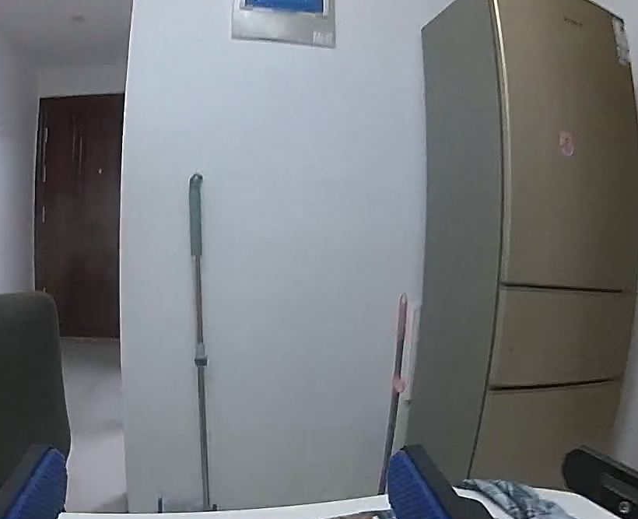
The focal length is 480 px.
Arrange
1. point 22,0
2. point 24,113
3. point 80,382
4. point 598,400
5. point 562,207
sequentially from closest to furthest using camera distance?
point 562,207 < point 598,400 < point 22,0 < point 80,382 < point 24,113

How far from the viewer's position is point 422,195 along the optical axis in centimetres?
153.9

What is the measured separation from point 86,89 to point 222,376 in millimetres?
3335

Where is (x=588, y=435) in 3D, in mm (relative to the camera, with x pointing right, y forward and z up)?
(814, 1173, -469)

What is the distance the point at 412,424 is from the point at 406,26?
1.34m

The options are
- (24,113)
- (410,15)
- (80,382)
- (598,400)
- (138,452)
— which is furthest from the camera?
(24,113)

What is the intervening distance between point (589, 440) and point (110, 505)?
1769 mm

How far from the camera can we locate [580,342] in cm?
112.8

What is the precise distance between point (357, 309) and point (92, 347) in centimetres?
302.6

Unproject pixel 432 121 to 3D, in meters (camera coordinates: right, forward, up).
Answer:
(0.373, 1.472, 0.443)

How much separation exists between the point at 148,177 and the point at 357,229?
653 mm

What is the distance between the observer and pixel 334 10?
1.43m

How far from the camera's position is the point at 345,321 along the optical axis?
1.51 meters

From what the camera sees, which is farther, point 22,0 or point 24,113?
point 24,113

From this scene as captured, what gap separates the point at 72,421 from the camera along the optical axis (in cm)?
230.4

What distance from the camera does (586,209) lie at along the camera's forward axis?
110.1 cm

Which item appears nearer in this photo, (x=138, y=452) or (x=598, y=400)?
(x=598, y=400)

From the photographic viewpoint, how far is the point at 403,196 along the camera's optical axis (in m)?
1.52

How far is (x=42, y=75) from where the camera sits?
3505mm

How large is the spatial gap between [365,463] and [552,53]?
141.3cm

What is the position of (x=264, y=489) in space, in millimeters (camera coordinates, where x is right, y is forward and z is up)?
(-167, 1486, -779)

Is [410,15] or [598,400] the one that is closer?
[598,400]

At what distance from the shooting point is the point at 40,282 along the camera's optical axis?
366.3cm
